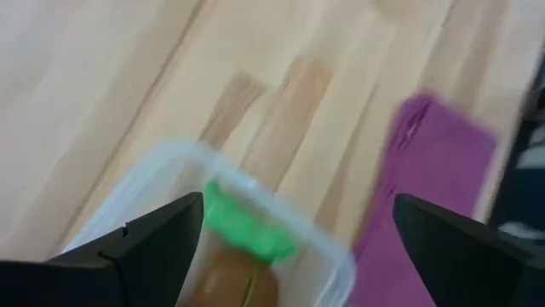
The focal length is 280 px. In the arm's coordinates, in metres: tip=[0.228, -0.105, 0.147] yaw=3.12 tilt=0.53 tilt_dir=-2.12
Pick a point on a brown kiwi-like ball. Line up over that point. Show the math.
Brown kiwi-like ball: pixel (230, 277)
Where the gripper would land: (241, 193)
Error right in the picture ≈ -0.013 m
Error up in the picture ≈ -0.062 m
Picture right, in the arm's axes = (cos(yaw), sin(yaw)) = (cos(3.12), sin(3.12)) = (-1.000, 0.022)
Picture up, in the arm's axes = (-sin(yaw), cos(yaw)) = (-0.022, -1.000)
Move = error right × picture right + error up × picture up = -0.013 × (-1.000, 0.022) + (-0.062) × (-0.022, -1.000) = (0.014, 0.062) m
Target = tip + move = (0.228, -0.105) + (0.014, 0.062) = (0.242, -0.043) m
Length of the move = √(0.014² + 0.062²) = 0.064 m
Lined up already (within 0.02 m)? 0.064 ≥ 0.02, so no
